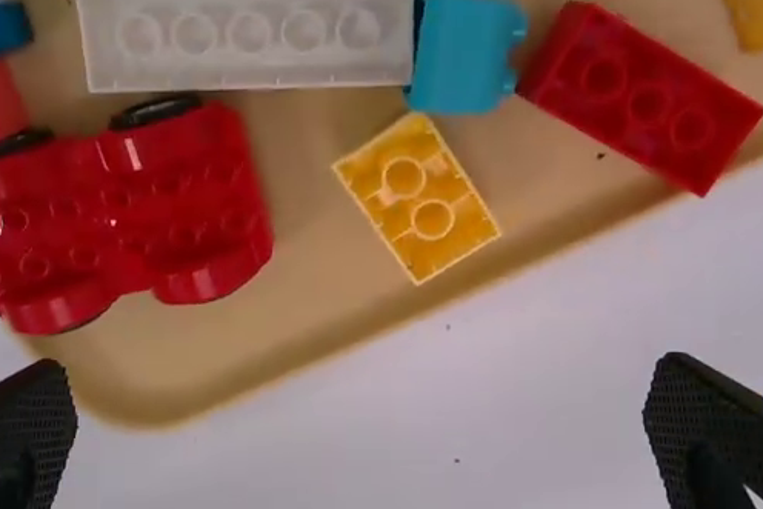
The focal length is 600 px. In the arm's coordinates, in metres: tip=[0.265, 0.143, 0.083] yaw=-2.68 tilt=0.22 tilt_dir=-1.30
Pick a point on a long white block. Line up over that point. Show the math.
Long white block: at (249, 33)
Going straight down, the gripper lands at: (347, 193)
Gap right in the picture ≈ -0.028 m
Gap up in the picture ≈ 0.054 m
Picture right, in the arm's axes = (cos(yaw), sin(yaw)) = (cos(-2.68), sin(-2.68)) = (-0.895, -0.445)
Picture up, in the arm's axes = (-sin(yaw), cos(yaw)) = (0.445, -0.895)
Move = gap right × picture right + gap up × picture up = -0.028 × (-0.895, -0.445) + 0.054 × (0.445, -0.895) = (0.049, -0.036) m
Goal = tip + move = (0.265, 0.143) + (0.049, -0.036) = (0.314, 0.107) m
Distance to move = √(0.049² + (-0.036)²) = 0.061 m
Already lined up (within 0.02 m)? 0.061 ≥ 0.02, so no
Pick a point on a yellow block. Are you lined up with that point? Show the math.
Yellow block: at (417, 199)
Going straight down, the gripper lands at: (347, 193)
Gap right in the picture ≈ 0.022 m
Gap up in the picture ≈ 0.004 m
Picture right, in the arm's axes = (cos(yaw), sin(yaw)) = (cos(-2.68), sin(-2.68)) = (-0.895, -0.445)
Picture up, in the arm's axes = (-sin(yaw), cos(yaw)) = (0.445, -0.895)
Move = gap right × picture right + gap up × picture up = 0.022 × (-0.895, -0.445) + 0.004 × (0.445, -0.895) = (-0.018, -0.013) m
Goal = tip + move = (0.265, 0.143) + (-0.018, -0.013) = (0.247, 0.130) m
Distance to move = √((-0.018)² + (-0.013)²) = 0.022 m
Lined up (within 0.02 m)? 0.022 ≥ 0.02, so no
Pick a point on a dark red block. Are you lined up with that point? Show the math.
Dark red block: at (640, 96)
Going straight down, the gripper lands at: (347, 193)
Gap right in the picture ≈ 0.087 m
Gap up in the picture ≈ 0.035 m
Picture right, in the arm's axes = (cos(yaw), sin(yaw)) = (cos(-2.68), sin(-2.68)) = (-0.895, -0.445)
Picture up, in the arm's axes = (-sin(yaw), cos(yaw)) = (0.445, -0.895)
Move = gap right × picture right + gap up × picture up = 0.087 × (-0.895, -0.445) + 0.035 × (0.445, -0.895) = (-0.062, -0.070) m
Goal = tip + move = (0.265, 0.143) + (-0.062, -0.070) = (0.203, 0.073) m
Distance to move = √((-0.062)² + (-0.070)²) = 0.094 m
Lined up (within 0.02 m)? 0.094 ≥ 0.02, so no
